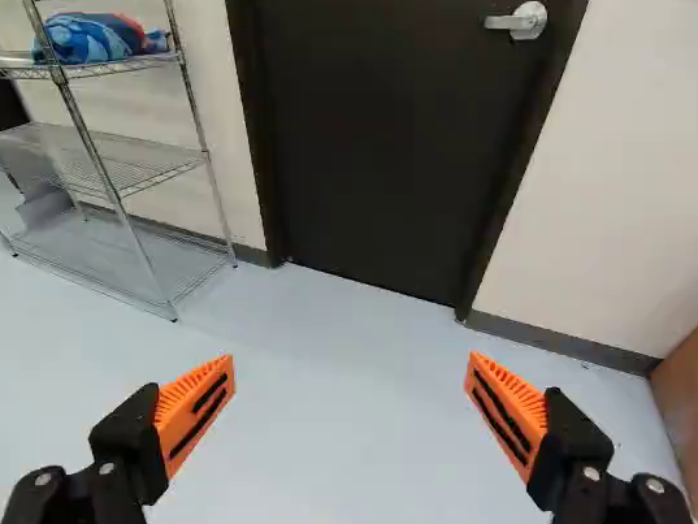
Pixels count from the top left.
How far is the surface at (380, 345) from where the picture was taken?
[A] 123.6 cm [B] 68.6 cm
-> A
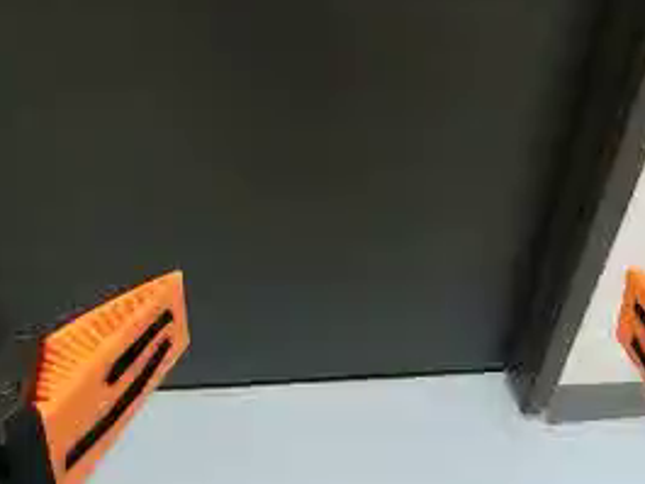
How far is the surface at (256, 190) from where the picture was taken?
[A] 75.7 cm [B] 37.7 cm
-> A
